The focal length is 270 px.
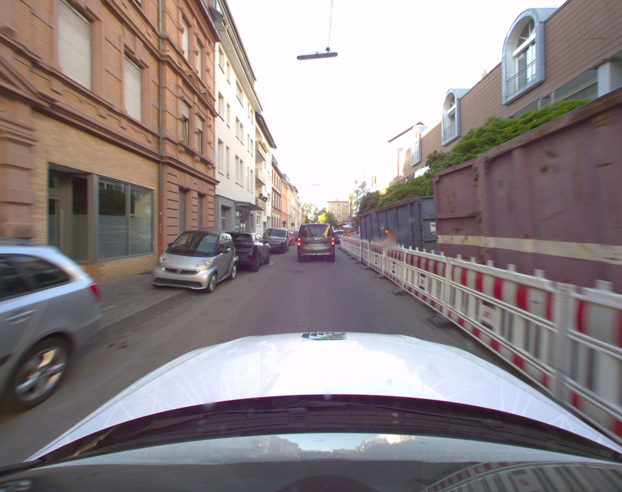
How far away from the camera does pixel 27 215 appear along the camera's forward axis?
18.2ft

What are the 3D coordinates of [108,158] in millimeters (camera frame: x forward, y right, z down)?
(7795, -5753, -2463)

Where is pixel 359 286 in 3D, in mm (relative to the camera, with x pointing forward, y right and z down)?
(7403, 1313, 1067)

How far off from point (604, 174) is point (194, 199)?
43.3 ft

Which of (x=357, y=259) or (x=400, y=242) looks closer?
(x=400, y=242)

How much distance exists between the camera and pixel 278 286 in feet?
24.5

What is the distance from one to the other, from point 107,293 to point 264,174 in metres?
23.3

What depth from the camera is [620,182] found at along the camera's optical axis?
2041 millimetres

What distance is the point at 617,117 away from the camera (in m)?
1.99

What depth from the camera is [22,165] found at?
17.5 ft

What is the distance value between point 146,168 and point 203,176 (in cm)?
381

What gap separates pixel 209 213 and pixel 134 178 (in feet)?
18.1

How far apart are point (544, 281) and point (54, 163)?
9365mm

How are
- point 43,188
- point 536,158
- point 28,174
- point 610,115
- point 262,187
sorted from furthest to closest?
point 262,187, point 43,188, point 28,174, point 536,158, point 610,115

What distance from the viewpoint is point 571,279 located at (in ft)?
8.51

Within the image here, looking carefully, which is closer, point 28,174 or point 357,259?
point 28,174

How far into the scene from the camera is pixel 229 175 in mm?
18533

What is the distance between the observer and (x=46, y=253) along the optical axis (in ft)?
8.93

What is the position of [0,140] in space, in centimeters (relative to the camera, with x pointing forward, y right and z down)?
(509, -570, -192)

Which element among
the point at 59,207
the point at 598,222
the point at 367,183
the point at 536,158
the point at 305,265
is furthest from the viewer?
the point at 367,183

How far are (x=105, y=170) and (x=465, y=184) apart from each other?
8.99 m

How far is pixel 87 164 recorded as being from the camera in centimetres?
706
